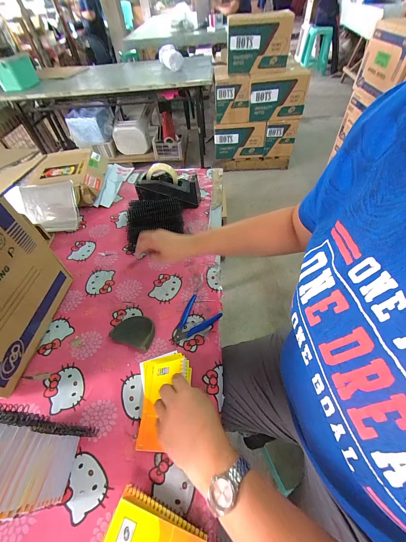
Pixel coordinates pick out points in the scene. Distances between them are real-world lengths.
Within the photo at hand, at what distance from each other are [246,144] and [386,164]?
6.790ft

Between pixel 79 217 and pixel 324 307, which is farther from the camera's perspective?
pixel 79 217

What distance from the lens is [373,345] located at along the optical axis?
205 millimetres

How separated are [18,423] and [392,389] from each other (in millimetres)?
378

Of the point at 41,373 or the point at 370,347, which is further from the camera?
the point at 41,373

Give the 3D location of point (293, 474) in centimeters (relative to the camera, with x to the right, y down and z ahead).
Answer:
(32.6, 73.2, 83.0)

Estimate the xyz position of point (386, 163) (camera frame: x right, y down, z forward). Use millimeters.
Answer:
(162, -95, 204)

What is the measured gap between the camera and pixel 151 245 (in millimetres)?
481

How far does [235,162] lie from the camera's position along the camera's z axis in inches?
82.37

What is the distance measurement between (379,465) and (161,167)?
76.7 centimetres

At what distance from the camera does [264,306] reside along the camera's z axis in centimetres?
133.6

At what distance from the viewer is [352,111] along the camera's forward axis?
1445 millimetres

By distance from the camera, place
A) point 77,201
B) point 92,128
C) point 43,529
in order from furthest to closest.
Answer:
point 92,128 → point 77,201 → point 43,529

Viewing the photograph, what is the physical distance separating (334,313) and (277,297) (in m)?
1.17

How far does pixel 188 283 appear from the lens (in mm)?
595

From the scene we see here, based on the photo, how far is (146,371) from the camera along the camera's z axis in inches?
17.76

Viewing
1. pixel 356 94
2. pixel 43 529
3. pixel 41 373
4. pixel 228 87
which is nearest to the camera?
pixel 43 529

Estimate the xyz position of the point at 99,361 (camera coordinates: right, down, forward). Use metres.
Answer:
(-0.218, 0.190, 0.483)

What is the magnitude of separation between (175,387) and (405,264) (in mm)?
304

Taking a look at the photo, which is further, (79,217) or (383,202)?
(79,217)

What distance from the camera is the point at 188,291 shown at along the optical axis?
578mm

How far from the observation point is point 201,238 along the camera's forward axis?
476 mm

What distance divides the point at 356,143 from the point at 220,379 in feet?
1.40
